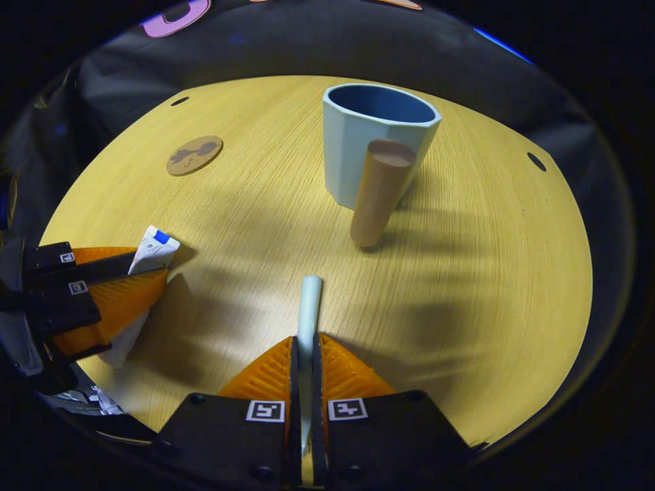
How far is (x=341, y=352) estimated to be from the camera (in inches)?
4.35

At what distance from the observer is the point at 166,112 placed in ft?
1.050

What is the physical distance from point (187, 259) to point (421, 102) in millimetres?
238

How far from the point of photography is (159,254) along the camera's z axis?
5.20 inches

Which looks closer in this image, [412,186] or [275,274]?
[275,274]

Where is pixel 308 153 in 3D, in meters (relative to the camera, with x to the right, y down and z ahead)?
(-0.018, -0.114, 0.217)

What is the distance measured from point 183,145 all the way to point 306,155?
0.193 meters

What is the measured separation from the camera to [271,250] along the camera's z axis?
0.543 feet

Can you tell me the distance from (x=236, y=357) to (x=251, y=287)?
6.2 centimetres

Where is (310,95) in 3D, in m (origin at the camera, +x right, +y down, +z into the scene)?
(-0.020, -0.296, 0.295)

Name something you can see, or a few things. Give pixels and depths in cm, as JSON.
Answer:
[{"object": "wooden handle", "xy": [375, 191], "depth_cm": 9.8}, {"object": "pale toothbrush", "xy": [308, 304], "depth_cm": 14.1}, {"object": "pale blue cup", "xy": [347, 147], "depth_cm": 12.5}]

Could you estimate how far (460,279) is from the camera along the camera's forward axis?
0.156m

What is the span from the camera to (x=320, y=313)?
0.145 meters

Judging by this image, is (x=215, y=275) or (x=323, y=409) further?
(x=215, y=275)

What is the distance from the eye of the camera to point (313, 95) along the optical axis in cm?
29.7

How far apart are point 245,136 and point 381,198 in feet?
0.751

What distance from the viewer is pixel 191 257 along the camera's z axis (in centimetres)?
16.1

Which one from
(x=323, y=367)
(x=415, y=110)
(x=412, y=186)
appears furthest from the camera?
(x=412, y=186)
